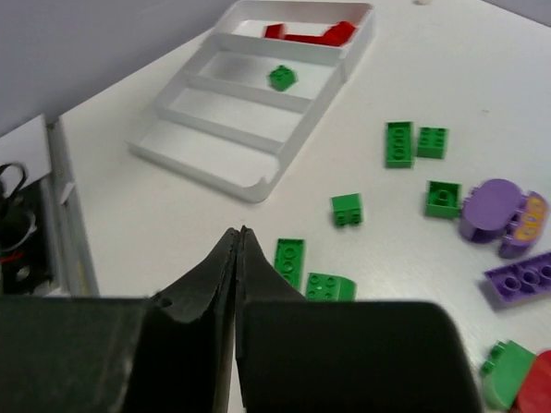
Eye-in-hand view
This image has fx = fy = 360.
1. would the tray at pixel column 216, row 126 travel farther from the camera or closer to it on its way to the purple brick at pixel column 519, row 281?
closer
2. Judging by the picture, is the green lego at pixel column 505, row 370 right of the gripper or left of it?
right
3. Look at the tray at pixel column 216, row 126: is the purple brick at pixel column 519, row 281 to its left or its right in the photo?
right
